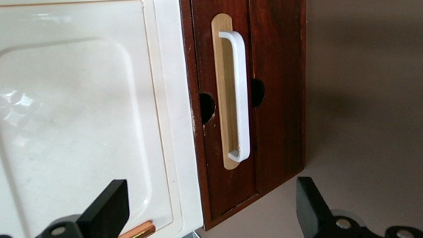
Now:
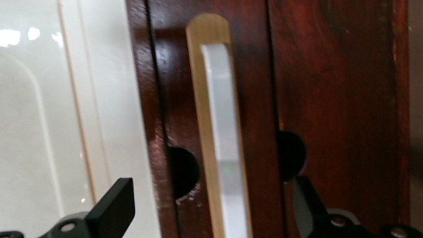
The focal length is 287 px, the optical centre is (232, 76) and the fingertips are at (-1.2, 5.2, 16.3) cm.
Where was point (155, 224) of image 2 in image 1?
[192, 141]
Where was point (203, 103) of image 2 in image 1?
[218, 66]
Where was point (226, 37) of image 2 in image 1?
[230, 27]
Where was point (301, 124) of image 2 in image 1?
[263, 74]
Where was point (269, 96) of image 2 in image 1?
[248, 59]
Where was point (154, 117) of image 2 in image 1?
[193, 76]
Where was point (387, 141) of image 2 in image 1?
[297, 81]
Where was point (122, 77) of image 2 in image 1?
[176, 52]
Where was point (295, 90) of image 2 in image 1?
[260, 56]
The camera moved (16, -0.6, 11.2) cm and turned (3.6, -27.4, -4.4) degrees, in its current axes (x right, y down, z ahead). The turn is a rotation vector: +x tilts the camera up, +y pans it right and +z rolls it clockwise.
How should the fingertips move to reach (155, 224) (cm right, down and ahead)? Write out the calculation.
Match in image 1: (192, 141)
Lens distortion: small
With the camera's turn undone = (192, 141) rotated by (-3.6, 27.4, 4.4) degrees = (328, 166)
Disparity in x = 328 − 155 = 173 px
Pixels from centre = 328 − 232 = 96 px
Depth = (focal length × move right − pixels from centre × move ahead) ÷ disparity = (287 × 16 − 96 × 11.2) ÷ 173 = (4592 − 1075.2) ÷ 173 = 3516.8 ÷ 173 = 20.3 cm
Right of the camera = (x − centre x) × depth ÷ focal length = (155 − 232) × 20.3 ÷ 287 = -5.4 cm
Down from the camera = (y − centre y) × depth ÷ focal length = (224 − 76) × 20.3 ÷ 287 = 10.5 cm
From the fingertips = (right, down, depth) − fingertips = (-5.4, 10.5, 20.3) − (-1.2, 5.2, 16.3) = (-4.2, 5.3, 4.0) cm
Between the fingers? no
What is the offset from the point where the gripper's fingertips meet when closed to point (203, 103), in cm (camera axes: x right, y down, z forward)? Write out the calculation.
Match in image 1: (218, 66)
Lens distortion: small
With the camera's turn undone = (218, 66) rotated by (-3.6, 27.4, 4.4) degrees = (364, 89)
Disparity in x = 364 − 203 = 161 px
Pixels from centre = 364 − 232 = 132 px
Depth = (focal length × move right − pixels from centre × move ahead) ÷ disparity = (287 × 16 − 132 × 11.2) ÷ 161 = (4592 − 1478.4) ÷ 161 = 3113.6 ÷ 161 = 19.3 cm
Right of the camera = (x − centre x) × depth ÷ focal length = (203 − 232) × 19.3 ÷ 287 = -2.0 cm
Down from the camera = (y − centre y) × depth ÷ focal length = (103 − 76) × 19.3 ÷ 287 = 1.8 cm
From the fingertips = (right, down, depth) − fingertips = (-2.0, 1.8, 19.3) − (-1.2, 5.2, 16.3) = (-0.8, -3.4, 3.0) cm
Between the fingers? no
